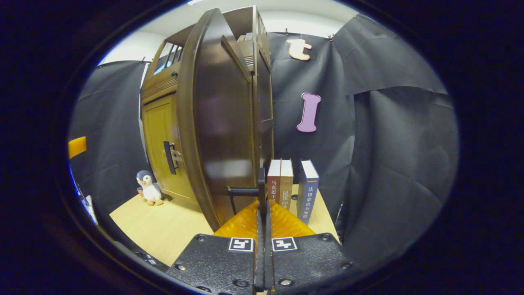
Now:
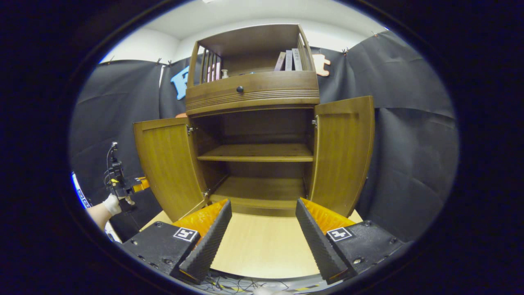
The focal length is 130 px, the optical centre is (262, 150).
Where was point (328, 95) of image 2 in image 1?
[308, 79]
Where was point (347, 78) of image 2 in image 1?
[333, 63]
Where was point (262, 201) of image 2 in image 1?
hidden
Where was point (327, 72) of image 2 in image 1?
[307, 56]
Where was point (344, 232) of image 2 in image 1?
on the gripper
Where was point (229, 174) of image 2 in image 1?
hidden
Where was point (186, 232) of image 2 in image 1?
on the gripper
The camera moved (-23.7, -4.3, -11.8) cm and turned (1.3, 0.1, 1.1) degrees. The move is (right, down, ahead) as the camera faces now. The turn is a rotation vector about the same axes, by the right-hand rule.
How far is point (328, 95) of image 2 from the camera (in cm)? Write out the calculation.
In image 1: (308, 79)
Lens distortion: too large to triangulate
Depth ≈ 91.7 cm
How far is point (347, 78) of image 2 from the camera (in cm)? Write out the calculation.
In image 1: (333, 63)
Lens distortion: too large to triangulate
Depth ≈ 87.3 cm
